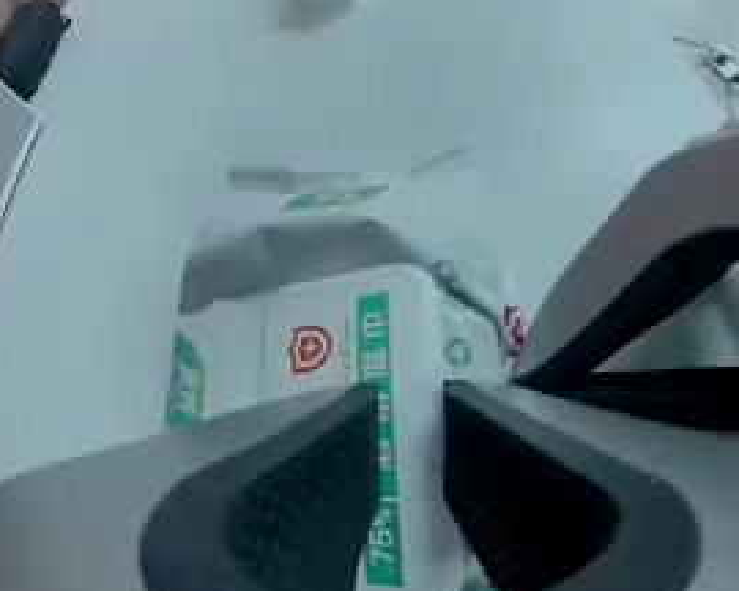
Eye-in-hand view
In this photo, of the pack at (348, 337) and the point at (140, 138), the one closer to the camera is the pack at (348, 337).
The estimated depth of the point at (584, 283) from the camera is 105mm.
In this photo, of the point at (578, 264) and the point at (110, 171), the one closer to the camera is the point at (578, 264).
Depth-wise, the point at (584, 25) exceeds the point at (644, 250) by 97mm.
